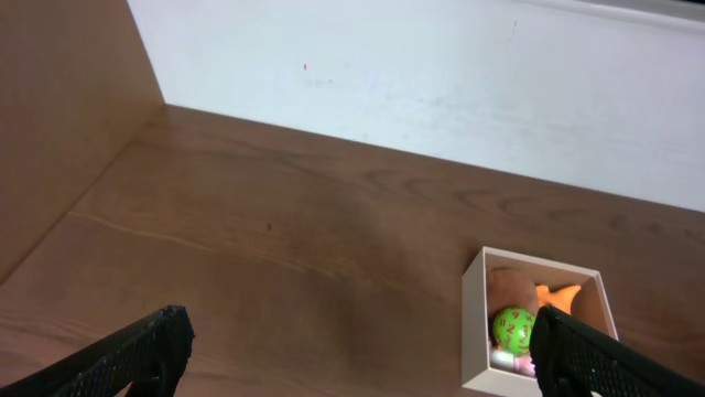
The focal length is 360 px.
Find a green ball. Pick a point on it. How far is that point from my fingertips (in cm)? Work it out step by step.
Where the fingertips would meet: pixel (351, 325), depth ≈ 9.5 cm
Green ball: pixel (514, 320), depth ≈ 48.9 cm
Forward = object depth - fingertip depth = 48.9 - 9.5 = 39.4 cm
Right of the fingertips ≈ 22.0 cm
Down from the fingertips ≈ 13.3 cm
Total distance = sqrt(forward^2 + right^2 + down^2) = sqrt(39.4^2 + 22.0^2 + 13.3^2) = 47.0 cm
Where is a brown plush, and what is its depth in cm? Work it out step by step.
Position in the image: (510, 286)
Opposite edges: (487, 294), (535, 290)
Size in the image = sqrt((535 - 487)^2 + (294 - 290)^2) = 48 px
Actual size ≈ 7.6 cm
Depth = focal length * actual size / size in the image = 360 * 7.6 / 48 = 57.0 cm
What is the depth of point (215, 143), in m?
0.796
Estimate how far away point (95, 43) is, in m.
0.618
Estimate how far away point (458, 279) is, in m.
0.640
